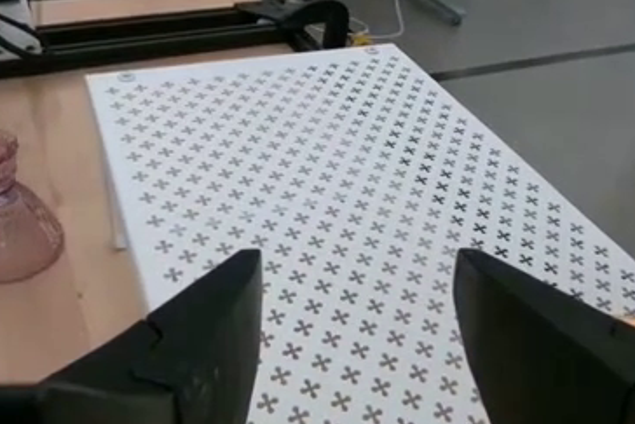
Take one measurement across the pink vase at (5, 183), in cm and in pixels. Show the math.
Actual size ~ 10.1 cm
Edges: (0, 132), (15, 279)
Size in pixels = sqrt((15 - 0)**2 + (279 - 132)**2) = 148 px
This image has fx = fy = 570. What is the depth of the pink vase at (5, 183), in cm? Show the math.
Distance from the camera = focal length * actual size / size in pixels = 570 * 10.1 / 148 = 38.9 cm
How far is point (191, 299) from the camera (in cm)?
8.1
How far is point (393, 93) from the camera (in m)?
0.357
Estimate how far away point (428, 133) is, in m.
0.327
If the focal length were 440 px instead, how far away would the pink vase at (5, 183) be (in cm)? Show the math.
Distance from the camera = focal length * actual size / size in pixels = 440 * 10.1 / 148 = 30.0 cm
